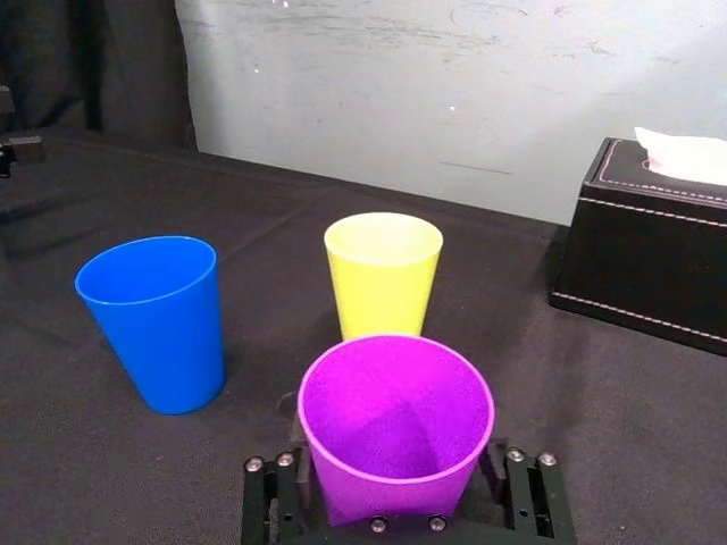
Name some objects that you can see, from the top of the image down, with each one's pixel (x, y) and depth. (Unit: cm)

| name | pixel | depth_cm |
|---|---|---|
| white tissue | [688, 158] | 28.9 |
| black tissue box | [645, 251] | 27.7 |
| yellow cup | [383, 265] | 21.5 |
| blue cup | [156, 300] | 19.4 |

